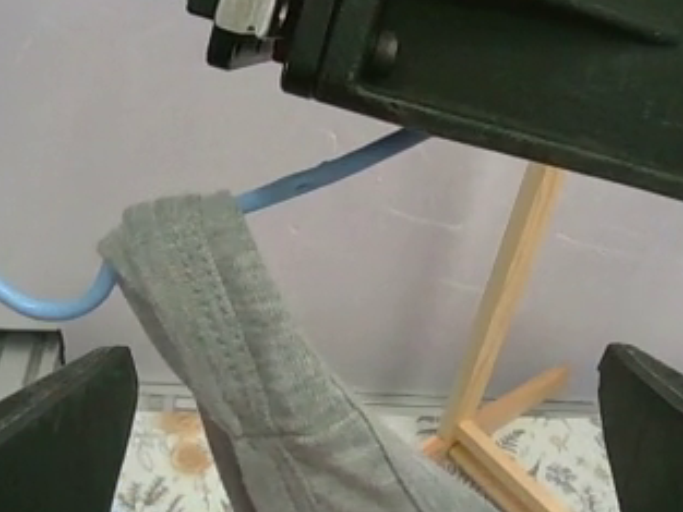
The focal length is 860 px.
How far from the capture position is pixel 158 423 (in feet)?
2.07

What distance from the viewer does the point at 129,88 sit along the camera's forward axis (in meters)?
0.55

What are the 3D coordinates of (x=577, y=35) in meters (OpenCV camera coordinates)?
(0.035, -0.033, 0.126)

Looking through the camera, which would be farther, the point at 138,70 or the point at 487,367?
the point at 487,367

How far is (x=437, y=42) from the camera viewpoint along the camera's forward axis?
0.12 metres

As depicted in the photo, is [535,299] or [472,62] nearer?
[472,62]

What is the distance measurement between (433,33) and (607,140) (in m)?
0.03

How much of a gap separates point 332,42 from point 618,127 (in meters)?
0.05

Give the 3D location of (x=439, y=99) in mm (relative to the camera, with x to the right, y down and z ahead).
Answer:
(15, -23, 126)

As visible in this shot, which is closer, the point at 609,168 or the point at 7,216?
the point at 609,168

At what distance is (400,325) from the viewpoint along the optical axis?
0.70 m

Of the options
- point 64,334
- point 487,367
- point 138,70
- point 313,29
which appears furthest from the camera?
point 64,334

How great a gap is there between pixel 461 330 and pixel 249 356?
56.7cm

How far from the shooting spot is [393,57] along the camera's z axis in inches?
4.70

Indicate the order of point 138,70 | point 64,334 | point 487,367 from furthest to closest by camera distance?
point 64,334, point 487,367, point 138,70

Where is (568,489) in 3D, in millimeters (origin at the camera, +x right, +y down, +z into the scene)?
(171, 176, 639)

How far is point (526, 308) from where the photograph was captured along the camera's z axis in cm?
69.0

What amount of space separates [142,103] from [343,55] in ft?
1.53

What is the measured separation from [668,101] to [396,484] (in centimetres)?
8.3

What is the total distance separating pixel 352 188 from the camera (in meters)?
0.61

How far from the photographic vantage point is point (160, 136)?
0.57 m

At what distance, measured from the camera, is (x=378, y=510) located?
16.2 cm

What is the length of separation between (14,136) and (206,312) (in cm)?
46.0
